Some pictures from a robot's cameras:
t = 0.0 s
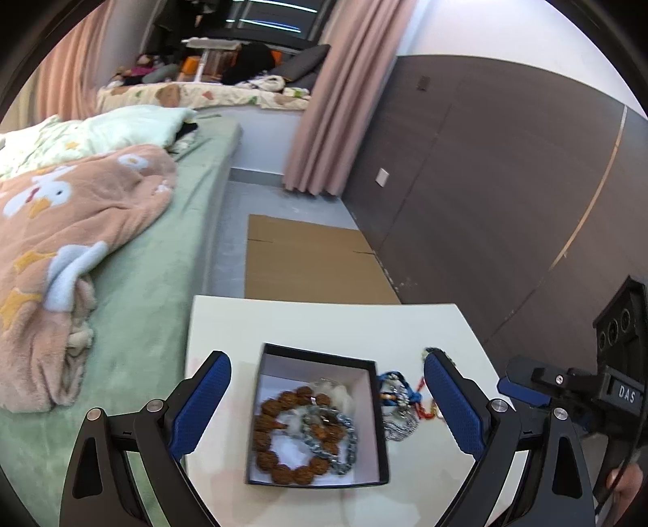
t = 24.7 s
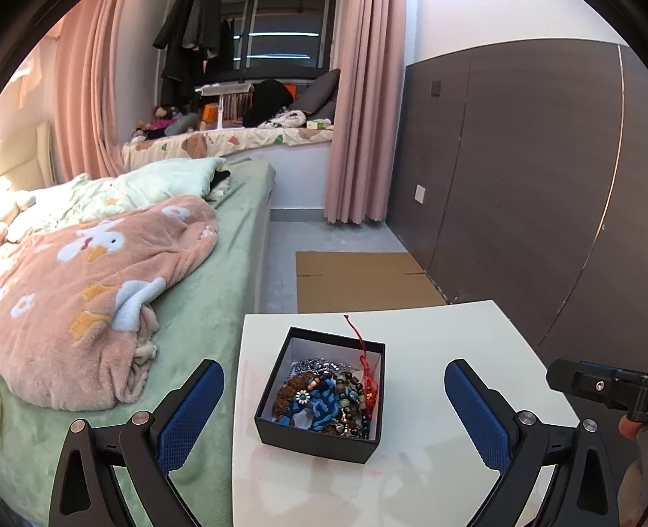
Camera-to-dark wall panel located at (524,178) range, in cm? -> 64cm
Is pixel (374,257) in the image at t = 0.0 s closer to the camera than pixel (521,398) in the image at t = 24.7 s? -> No
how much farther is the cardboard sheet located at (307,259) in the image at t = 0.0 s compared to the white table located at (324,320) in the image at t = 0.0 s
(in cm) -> 82cm
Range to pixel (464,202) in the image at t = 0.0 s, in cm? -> 79cm
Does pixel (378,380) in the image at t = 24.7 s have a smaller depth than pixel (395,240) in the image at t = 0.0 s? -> Yes
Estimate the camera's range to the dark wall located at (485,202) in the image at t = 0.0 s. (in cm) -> 69cm
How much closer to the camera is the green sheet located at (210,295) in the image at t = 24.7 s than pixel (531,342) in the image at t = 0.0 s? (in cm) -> 11cm
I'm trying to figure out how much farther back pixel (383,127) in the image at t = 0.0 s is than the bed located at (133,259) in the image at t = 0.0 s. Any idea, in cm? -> 99cm
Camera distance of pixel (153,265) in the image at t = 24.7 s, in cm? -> 39cm
